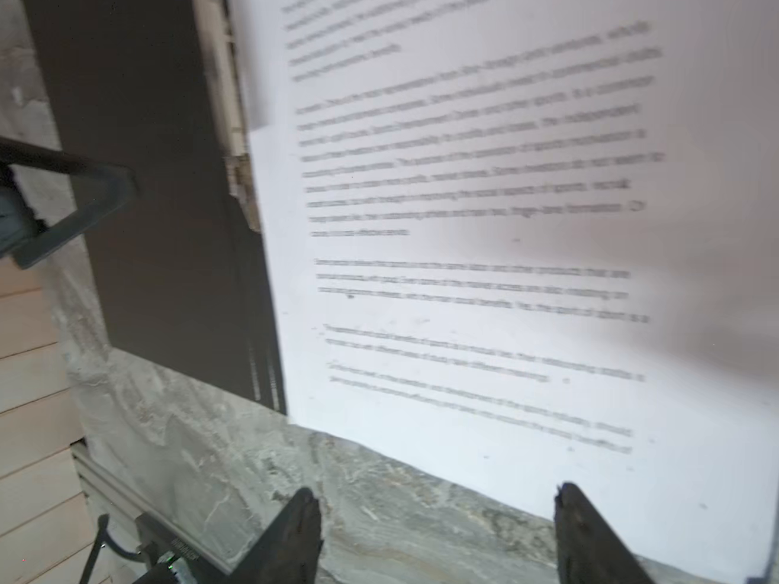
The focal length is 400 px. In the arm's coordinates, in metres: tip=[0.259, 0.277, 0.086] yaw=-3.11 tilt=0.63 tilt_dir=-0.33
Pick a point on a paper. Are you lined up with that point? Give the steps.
Paper: pixel (538, 116)
Spot straight below the gripper: (531, 384)
Offset right in the image: about -0.003 m
Offset up in the image: about 0.089 m
Image right, in the arm's axes = (cos(yaw), sin(yaw)) = (cos(-3.11), sin(-3.11)) = (-1.000, -0.032)
Image up, in the arm's axes = (-sin(yaw), cos(yaw)) = (0.032, -1.000)
Move = offset right * image right + offset up * image up = -0.003 * (-1.000, -0.032) + 0.089 * (0.032, -1.000) = (0.006, -0.089) m
Goal = tip + move = (0.259, 0.277) + (0.006, -0.089) = (0.265, 0.188) m
Distance to move = sqrt(0.006^2 + (-0.089)^2) = 0.089 m
Lined up (within 0.02 m)? 0.089 >= 0.02, so no
